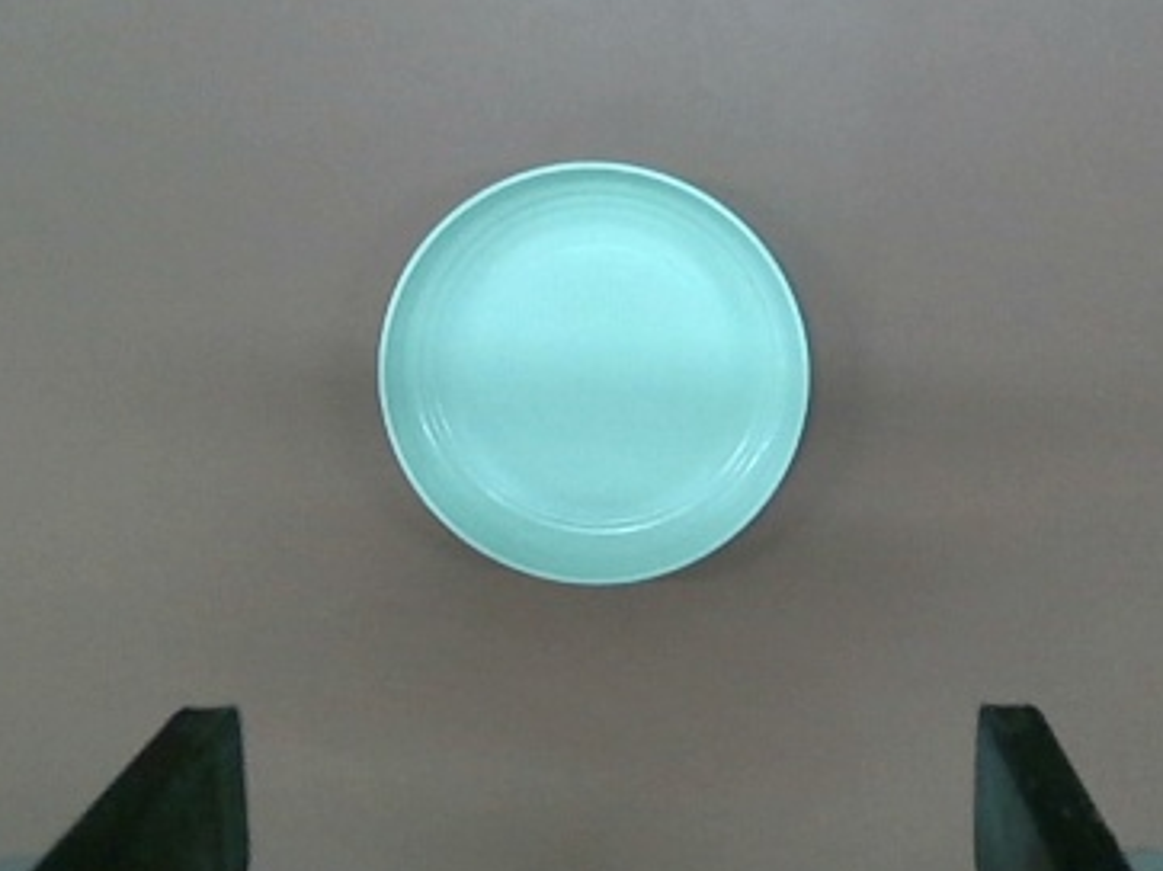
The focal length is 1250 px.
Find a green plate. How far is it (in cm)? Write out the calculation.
Position in the image: (594, 363)
Endpoints: (379, 374), (805, 374)
Size in the image = 805 - 379 = 426 px
Physical size ≈ 19.7 cm
Distance = focal length × physical size / size in the image = 1250 × 19.7 / 426 = 57.8 cm
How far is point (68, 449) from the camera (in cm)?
60.0
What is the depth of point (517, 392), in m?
0.592
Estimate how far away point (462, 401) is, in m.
0.591
